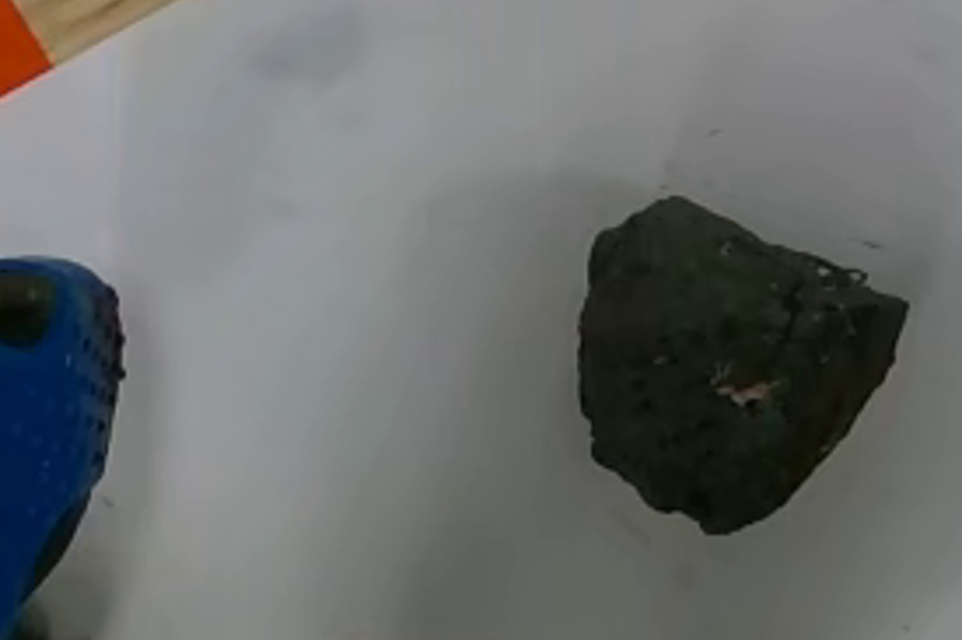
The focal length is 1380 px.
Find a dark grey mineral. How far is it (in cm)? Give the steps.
Location: (732, 351)
Endpoints: (655, 509), (768, 242)
Size in pixels = sqrt((768 - 655)^2 + (509 - 242)^2) = 290 px
Actual size ≈ 2.3 cm
Distance = focal length * actual size / size in pixels = 1380 * 2.3 / 290 = 10.9 cm
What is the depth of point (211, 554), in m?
0.133
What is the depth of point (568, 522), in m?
0.127
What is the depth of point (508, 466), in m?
0.125
